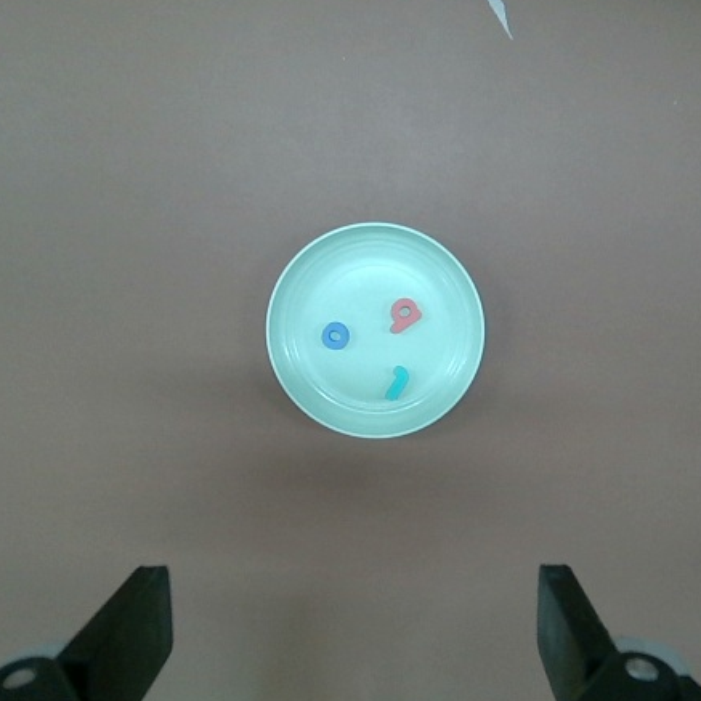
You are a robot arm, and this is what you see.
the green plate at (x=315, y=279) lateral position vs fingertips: left 6.5 cm
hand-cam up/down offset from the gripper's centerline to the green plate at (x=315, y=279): up 8.3 cm
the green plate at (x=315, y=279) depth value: 57.3 cm
